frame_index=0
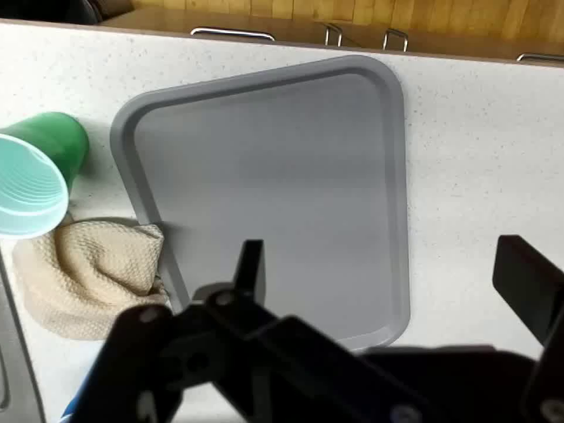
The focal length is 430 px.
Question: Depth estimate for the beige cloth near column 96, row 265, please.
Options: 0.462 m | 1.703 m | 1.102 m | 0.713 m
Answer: 0.462 m

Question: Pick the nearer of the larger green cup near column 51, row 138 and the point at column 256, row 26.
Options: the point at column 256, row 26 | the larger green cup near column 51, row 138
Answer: the larger green cup near column 51, row 138

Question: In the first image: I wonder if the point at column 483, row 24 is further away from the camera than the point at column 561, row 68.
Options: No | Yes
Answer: Yes

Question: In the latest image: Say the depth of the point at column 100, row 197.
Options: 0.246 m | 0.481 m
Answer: 0.481 m

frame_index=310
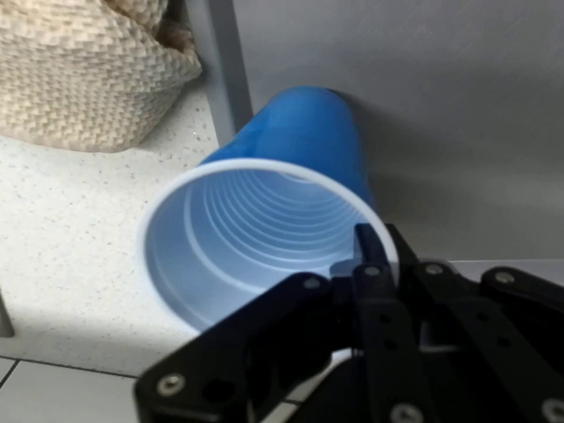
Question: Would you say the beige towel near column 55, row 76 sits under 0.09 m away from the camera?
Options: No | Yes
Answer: No

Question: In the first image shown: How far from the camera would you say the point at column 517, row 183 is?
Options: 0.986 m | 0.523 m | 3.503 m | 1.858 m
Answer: 0.523 m

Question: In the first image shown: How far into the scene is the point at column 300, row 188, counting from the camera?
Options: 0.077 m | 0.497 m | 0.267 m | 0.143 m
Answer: 0.497 m

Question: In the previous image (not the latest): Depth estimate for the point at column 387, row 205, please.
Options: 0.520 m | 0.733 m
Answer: 0.520 m

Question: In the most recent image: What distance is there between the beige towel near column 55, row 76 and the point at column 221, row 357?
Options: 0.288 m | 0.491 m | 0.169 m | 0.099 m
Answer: 0.169 m

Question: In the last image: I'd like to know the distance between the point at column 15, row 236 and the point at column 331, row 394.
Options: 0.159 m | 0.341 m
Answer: 0.341 m

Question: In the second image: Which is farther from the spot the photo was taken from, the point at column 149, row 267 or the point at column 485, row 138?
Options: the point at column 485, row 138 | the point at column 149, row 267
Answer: the point at column 485, row 138

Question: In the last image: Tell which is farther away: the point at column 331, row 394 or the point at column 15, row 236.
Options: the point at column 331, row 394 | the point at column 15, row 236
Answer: the point at column 15, row 236

